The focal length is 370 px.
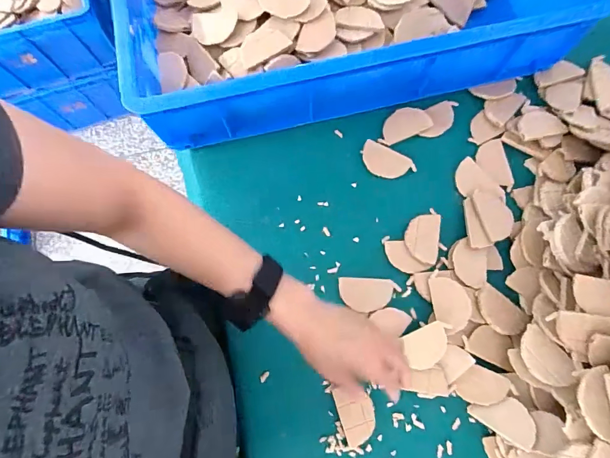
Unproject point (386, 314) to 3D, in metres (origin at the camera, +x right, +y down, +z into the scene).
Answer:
(0.104, 0.109, 0.474)

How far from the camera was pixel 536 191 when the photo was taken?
1.627ft

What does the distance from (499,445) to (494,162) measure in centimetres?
36.0

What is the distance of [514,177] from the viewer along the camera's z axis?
52.9 centimetres

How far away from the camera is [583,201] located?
429 millimetres

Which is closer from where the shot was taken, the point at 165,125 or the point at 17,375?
the point at 17,375

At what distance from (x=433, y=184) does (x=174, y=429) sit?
1.397ft

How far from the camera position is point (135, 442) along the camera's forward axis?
8.48 inches

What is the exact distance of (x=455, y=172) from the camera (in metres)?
0.523

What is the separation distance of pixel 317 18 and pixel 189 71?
188 mm

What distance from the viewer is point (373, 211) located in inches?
20.38

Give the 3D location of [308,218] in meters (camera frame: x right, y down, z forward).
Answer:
(0.005, -0.015, 0.517)

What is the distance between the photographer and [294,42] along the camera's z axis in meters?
0.490

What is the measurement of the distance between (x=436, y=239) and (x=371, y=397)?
217 millimetres

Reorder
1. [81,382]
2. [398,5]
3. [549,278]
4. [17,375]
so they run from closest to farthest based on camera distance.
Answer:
[17,375], [81,382], [549,278], [398,5]

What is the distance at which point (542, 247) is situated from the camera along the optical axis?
475 millimetres

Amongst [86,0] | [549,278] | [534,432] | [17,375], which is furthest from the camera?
[86,0]

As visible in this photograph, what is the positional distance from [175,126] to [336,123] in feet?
0.738

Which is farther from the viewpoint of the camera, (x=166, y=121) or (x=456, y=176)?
(x=456, y=176)

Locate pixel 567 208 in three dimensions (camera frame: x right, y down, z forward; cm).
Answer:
(32.2, -2.5, 45.7)

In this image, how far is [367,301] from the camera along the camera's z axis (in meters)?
0.480

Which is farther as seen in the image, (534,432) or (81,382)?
(534,432)

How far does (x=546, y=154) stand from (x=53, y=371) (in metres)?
0.579
